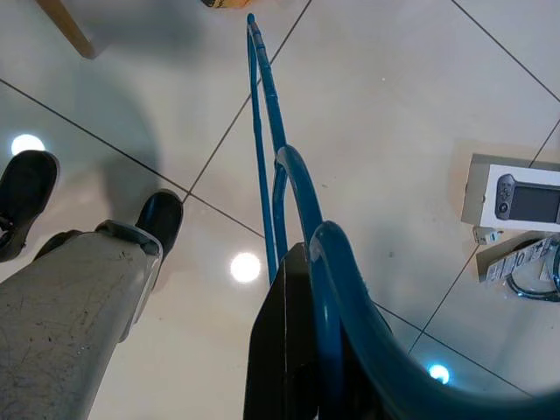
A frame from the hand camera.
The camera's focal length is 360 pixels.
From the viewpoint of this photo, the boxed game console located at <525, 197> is 0.71 m away.
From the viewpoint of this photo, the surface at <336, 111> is 0.66 m away.
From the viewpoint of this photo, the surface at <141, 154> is 0.61 m away.
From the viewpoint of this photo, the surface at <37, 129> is 0.58 m away.
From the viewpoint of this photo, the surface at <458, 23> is 0.69 m away.
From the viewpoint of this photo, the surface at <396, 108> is 0.69 m away.
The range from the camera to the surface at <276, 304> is 0.07 m.
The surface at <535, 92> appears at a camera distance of 0.75 m.
